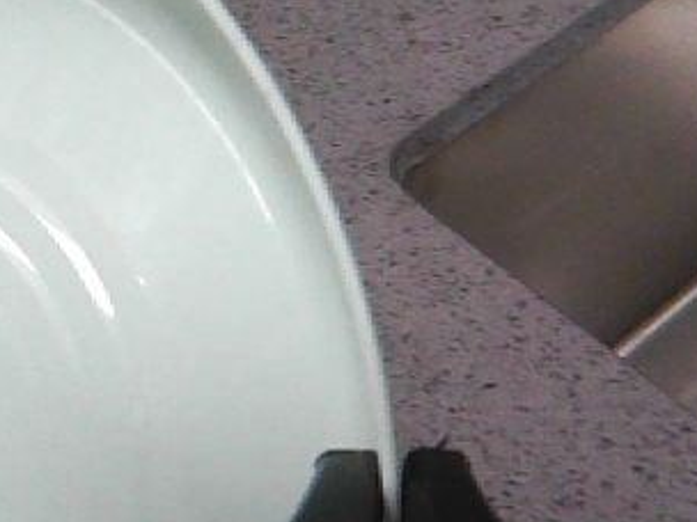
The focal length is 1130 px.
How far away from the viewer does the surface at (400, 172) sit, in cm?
37.5 centimeters

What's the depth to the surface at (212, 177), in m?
0.158 meters

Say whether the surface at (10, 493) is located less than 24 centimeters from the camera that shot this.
Yes

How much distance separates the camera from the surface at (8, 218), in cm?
16.3 centimeters

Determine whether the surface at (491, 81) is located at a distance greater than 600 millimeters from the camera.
No

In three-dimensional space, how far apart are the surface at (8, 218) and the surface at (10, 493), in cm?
3.8 centimeters

